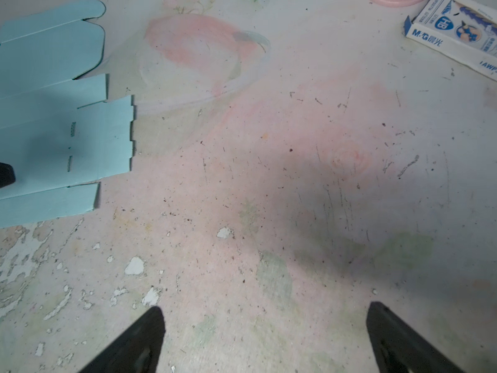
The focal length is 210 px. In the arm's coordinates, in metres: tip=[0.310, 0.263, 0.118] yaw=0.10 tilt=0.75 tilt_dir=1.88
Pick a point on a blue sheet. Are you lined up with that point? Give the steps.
Blue sheet: at (41, 145)
Where the gripper would land if lowered straight down: (283, 284)
Error right in the picture ~ -0.316 m
Error up in the picture ~ 0.159 m
Picture right, in the arm's axes = (cos(yaw), sin(yaw)) = (cos(0.10), sin(0.10)) = (0.995, 0.100)
Picture up, in the arm's axes = (-sin(yaw), cos(yaw)) = (-0.100, 0.995)
Move = error right * picture right + error up * picture up = -0.316 * (0.995, 0.100) + 0.159 * (-0.100, 0.995) = (-0.330, 0.127) m
Goal = tip + move = (0.310, 0.263) + (-0.330, 0.127) = (-0.020, 0.390) m
Distance to move = sqrt((-0.330)**2 + 0.127**2) = 0.354 m
Lined up (within 0.02 m)? 0.354 >= 0.02, so no
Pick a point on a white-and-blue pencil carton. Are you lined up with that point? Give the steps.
White-and-blue pencil carton: at (482, 42)
Where the gripper would land if lowered straight down: (283, 284)
Error right in the picture ~ 0.195 m
Error up in the picture ~ 0.205 m
Picture right, in the arm's axes = (cos(yaw), sin(yaw)) = (cos(0.10), sin(0.10)) = (0.995, 0.100)
Picture up, in the arm's axes = (-sin(yaw), cos(yaw)) = (-0.100, 0.995)
Move = error right * picture right + error up * picture up = 0.195 * (0.995, 0.100) + 0.205 * (-0.100, 0.995) = (0.174, 0.223) m
Goal = tip + move = (0.310, 0.263) + (0.174, 0.223) = (0.484, 0.486) m
Distance to move = sqrt(0.174**2 + 0.223**2) = 0.283 m
Lined up (within 0.02 m)? 0.283 >= 0.02, so no
